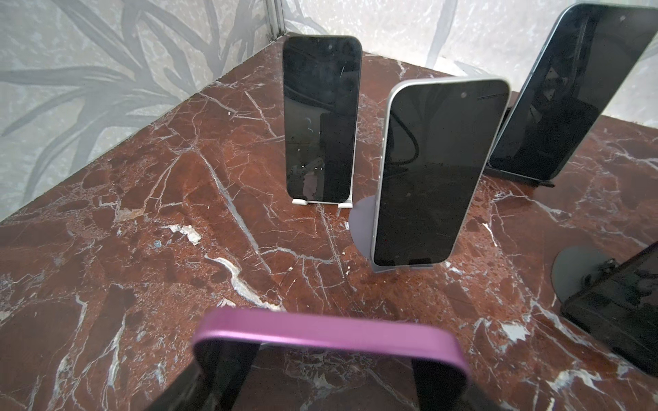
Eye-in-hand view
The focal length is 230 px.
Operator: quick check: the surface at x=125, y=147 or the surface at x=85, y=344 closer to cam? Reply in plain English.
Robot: Looks like the surface at x=85, y=344.
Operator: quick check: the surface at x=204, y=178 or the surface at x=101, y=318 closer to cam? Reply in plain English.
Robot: Looks like the surface at x=101, y=318.
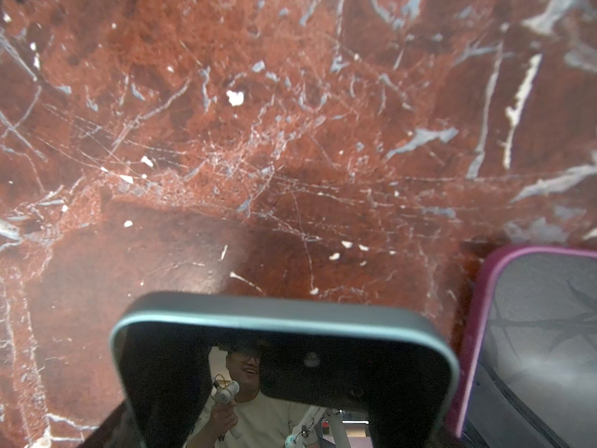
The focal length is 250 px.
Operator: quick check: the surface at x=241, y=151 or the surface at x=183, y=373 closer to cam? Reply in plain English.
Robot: Looks like the surface at x=183, y=373.
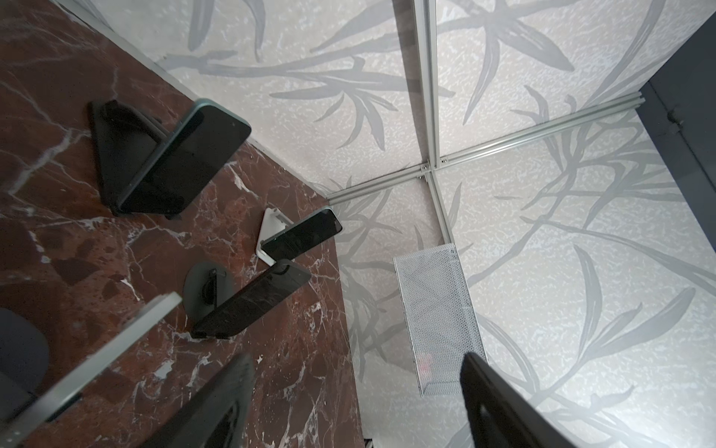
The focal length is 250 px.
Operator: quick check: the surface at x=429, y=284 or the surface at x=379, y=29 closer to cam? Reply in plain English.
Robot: Looks like the surface at x=379, y=29.
